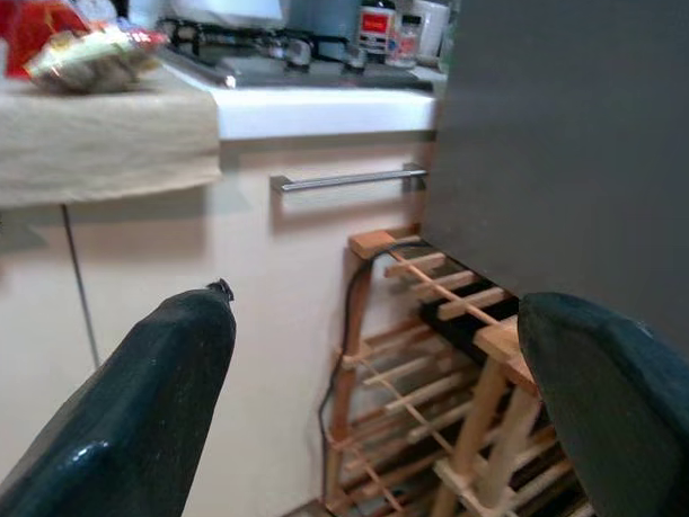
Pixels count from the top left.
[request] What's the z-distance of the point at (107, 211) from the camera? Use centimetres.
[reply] 40.4
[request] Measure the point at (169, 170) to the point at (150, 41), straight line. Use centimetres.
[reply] 9.9
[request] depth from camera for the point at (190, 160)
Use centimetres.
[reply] 39.2
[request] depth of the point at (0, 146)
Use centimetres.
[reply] 32.1
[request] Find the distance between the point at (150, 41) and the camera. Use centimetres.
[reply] 34.4
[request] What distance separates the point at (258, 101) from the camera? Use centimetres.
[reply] 42.6
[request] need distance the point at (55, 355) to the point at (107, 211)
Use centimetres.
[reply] 15.4
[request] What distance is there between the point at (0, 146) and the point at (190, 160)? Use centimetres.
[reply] 13.1
